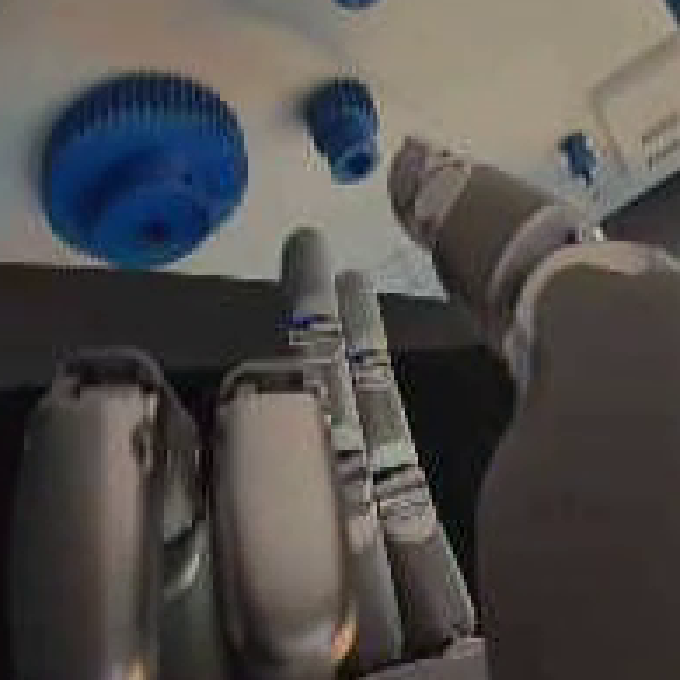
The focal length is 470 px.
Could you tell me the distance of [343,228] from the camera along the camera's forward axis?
0.724 feet

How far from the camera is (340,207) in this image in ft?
0.67

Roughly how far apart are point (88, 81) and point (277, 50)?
49 mm

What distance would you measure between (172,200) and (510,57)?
0.12 metres

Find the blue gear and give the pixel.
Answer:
[144,169]

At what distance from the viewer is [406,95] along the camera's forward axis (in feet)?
0.50

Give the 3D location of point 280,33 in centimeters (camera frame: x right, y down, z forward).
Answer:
(-1.8, -6.3, 11.5)

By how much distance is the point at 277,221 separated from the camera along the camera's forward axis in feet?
0.65

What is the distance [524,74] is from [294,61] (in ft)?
0.29

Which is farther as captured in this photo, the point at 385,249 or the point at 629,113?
the point at 385,249

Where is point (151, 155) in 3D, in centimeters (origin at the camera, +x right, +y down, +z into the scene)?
(-5.3, -4.0, 12.5)

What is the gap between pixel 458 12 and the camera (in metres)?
0.12

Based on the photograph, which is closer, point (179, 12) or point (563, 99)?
point (179, 12)

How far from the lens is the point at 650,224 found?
14.55 inches

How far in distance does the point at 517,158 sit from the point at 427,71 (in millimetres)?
91

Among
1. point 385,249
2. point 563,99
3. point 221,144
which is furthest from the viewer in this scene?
point 385,249

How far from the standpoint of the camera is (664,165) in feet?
0.84

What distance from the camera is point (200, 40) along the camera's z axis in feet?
0.36
